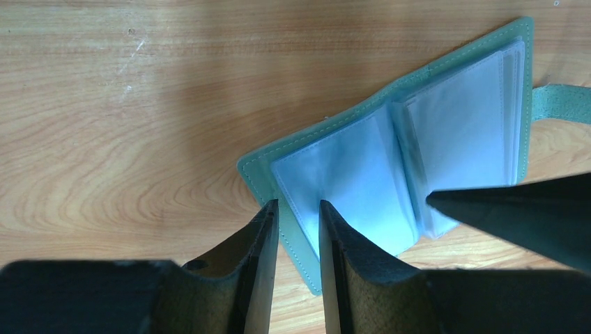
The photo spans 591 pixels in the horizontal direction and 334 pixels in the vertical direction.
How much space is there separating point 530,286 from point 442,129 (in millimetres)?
132

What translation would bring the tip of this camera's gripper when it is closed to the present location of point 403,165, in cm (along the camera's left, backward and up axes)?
(-5.6, -1.1, 2.0)

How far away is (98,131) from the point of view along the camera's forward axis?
4.58 inches

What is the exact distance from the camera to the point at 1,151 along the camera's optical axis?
0.361 ft

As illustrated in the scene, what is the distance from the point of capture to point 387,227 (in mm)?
174

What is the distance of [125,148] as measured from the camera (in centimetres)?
12.2

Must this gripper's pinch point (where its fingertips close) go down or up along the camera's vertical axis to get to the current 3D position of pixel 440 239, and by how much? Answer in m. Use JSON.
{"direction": "down", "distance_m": 0.030}

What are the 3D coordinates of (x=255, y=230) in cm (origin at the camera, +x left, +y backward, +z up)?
(1.5, -10.1, -2.0)

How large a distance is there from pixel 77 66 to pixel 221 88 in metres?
0.050

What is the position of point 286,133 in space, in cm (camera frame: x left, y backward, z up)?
(0.7, -13.9, 1.7)

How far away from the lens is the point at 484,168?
0.565 ft

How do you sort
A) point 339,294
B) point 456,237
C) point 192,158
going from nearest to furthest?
point 339,294 < point 192,158 < point 456,237

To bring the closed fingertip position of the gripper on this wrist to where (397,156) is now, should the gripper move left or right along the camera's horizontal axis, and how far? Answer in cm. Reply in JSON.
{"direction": "right", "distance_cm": 5.2}

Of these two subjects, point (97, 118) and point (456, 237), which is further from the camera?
point (456, 237)

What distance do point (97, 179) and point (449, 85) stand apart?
0.163m

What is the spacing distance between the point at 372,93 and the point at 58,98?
0.415ft

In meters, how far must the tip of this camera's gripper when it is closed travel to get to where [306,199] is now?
0.006

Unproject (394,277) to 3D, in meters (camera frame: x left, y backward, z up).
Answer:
(-0.020, -0.063, -0.023)

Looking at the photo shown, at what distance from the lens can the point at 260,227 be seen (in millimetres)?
103

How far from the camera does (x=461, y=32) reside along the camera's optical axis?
0.140 m

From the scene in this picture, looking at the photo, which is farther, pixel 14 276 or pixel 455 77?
pixel 455 77

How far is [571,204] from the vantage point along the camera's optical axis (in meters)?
0.093

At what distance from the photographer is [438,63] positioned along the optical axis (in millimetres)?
142

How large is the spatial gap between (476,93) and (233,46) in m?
0.119

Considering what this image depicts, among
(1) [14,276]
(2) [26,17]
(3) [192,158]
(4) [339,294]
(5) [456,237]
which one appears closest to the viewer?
(1) [14,276]

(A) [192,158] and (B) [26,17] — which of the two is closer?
(B) [26,17]

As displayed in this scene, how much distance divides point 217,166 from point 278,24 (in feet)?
0.214
